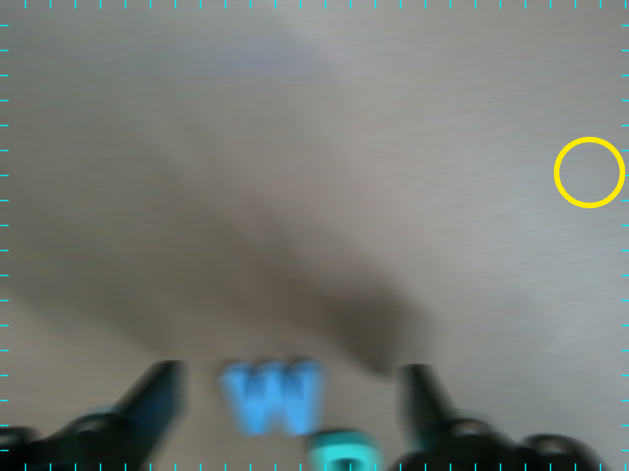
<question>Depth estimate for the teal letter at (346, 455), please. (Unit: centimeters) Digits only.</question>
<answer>16.0</answer>
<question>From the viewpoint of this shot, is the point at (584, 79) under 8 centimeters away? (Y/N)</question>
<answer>N</answer>
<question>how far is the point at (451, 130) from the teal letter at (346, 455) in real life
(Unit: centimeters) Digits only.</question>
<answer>13.6</answer>
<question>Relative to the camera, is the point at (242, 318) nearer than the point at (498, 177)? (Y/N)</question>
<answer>N</answer>
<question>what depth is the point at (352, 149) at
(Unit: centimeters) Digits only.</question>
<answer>13.9</answer>
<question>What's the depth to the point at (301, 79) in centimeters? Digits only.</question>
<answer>13.5</answer>
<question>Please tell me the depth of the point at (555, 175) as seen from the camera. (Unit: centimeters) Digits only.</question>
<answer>13.3</answer>
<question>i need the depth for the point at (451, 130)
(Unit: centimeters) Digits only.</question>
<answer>13.4</answer>
